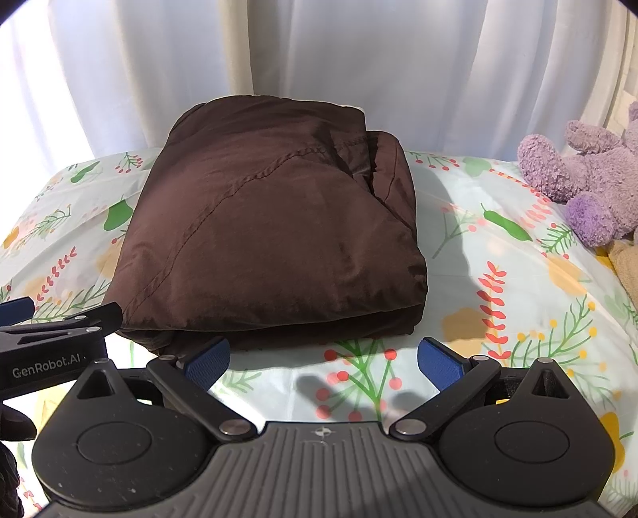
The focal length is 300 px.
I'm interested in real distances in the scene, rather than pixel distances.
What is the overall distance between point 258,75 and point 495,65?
460mm

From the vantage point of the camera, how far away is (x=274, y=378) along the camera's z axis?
0.23 m

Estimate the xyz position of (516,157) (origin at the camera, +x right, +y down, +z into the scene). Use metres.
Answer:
(0.446, -0.280, 0.553)

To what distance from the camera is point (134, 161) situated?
0.45 metres

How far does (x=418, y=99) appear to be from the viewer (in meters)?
0.50

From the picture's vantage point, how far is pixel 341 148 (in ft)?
0.96

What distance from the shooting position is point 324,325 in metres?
0.25

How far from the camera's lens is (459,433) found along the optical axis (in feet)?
0.17

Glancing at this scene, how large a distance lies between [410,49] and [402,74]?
0.06 metres

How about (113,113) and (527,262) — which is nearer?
(527,262)

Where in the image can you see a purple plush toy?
(586, 179)

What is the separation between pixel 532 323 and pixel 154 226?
373 millimetres

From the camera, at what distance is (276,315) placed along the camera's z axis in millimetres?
197

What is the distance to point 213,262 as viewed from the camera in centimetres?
19.4

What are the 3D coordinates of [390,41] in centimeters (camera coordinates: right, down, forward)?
(11.7, -42.8, 40.5)

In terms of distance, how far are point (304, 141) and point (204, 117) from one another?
0.15 meters

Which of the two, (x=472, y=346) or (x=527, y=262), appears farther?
(x=527, y=262)

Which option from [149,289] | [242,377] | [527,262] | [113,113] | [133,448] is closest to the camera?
[133,448]
